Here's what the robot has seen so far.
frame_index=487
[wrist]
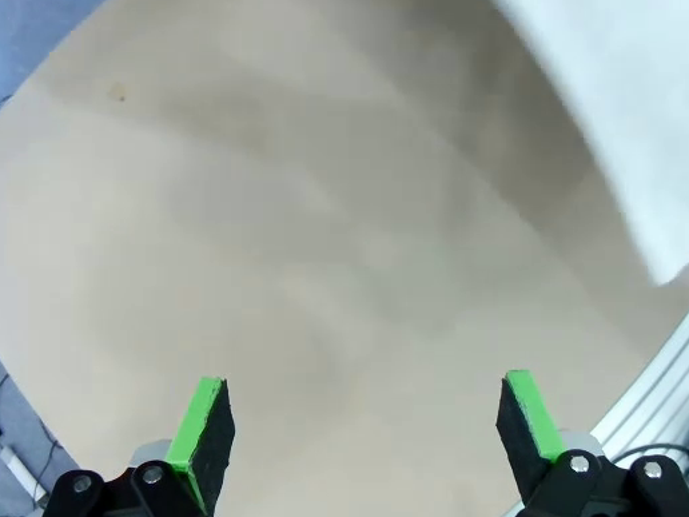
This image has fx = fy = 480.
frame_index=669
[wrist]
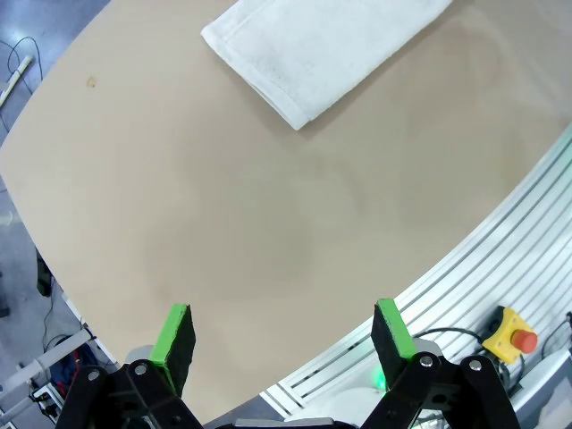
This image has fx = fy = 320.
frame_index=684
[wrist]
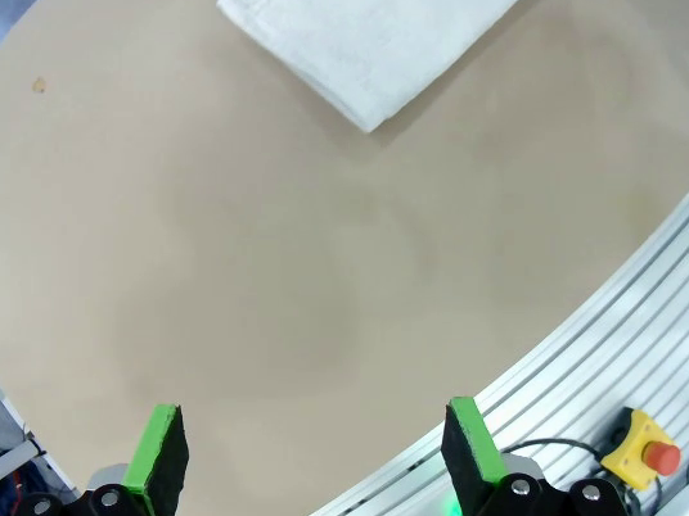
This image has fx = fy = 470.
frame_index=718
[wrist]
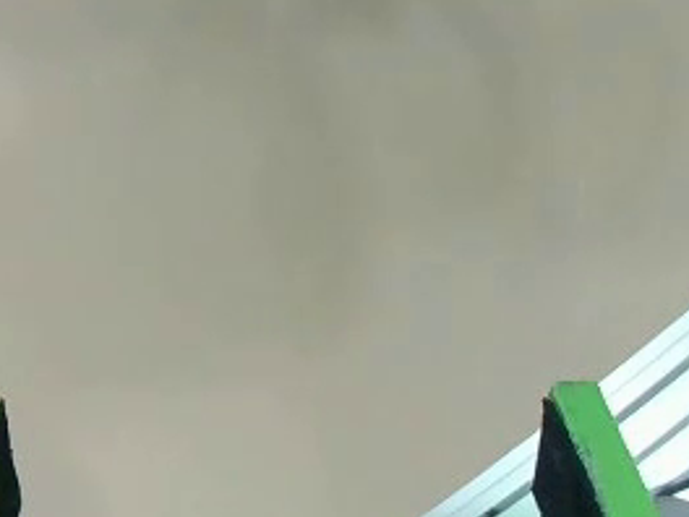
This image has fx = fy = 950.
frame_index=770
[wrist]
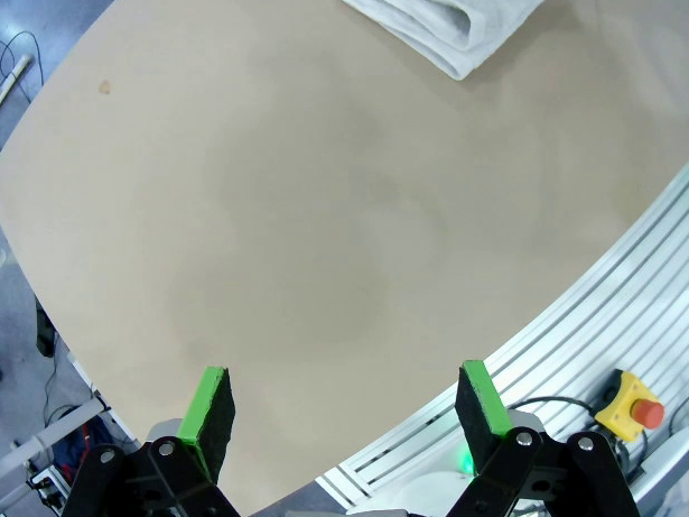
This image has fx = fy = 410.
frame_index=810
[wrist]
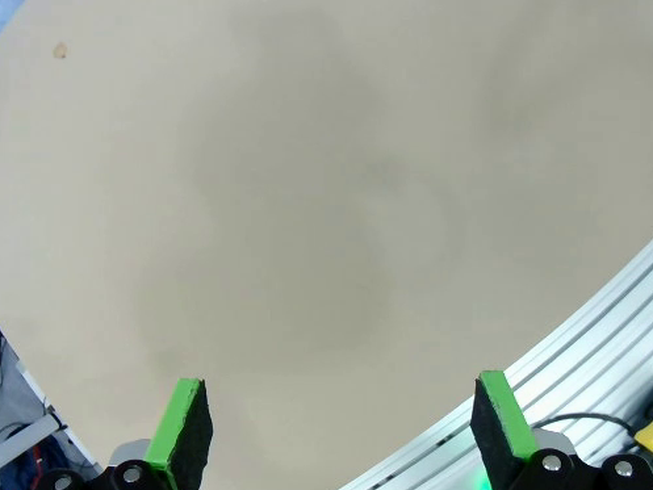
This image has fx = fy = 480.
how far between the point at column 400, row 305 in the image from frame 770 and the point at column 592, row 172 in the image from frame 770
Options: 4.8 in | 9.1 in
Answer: 9.1 in
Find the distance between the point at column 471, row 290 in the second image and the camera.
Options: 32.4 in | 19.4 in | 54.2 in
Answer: 19.4 in
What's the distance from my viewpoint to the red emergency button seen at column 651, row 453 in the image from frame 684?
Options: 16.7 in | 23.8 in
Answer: 16.7 in
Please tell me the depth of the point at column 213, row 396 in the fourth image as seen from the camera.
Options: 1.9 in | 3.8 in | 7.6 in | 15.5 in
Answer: 15.5 in
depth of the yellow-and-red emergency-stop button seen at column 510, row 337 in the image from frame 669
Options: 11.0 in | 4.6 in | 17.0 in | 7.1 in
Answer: 17.0 in
